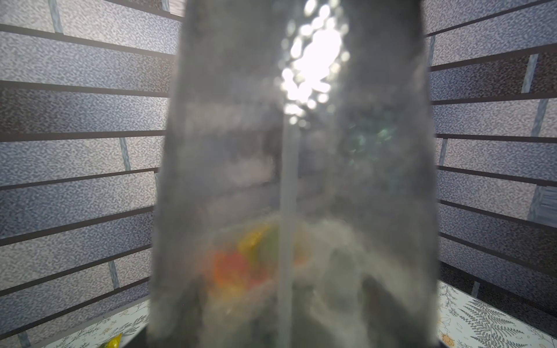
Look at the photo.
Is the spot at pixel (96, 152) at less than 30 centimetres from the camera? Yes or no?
No.

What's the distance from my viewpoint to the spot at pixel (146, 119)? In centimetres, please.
The spot at pixel (146, 119) sits about 46.8 centimetres away.

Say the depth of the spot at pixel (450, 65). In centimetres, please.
The camera is 51.2 centimetres from the spot at pixel (450, 65).

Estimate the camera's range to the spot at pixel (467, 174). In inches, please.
Roughly 20.3 inches from the viewpoint.

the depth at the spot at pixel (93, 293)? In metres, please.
About 0.456 metres.

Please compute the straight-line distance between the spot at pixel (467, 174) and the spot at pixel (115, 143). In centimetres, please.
About 87.1 centimetres apart.

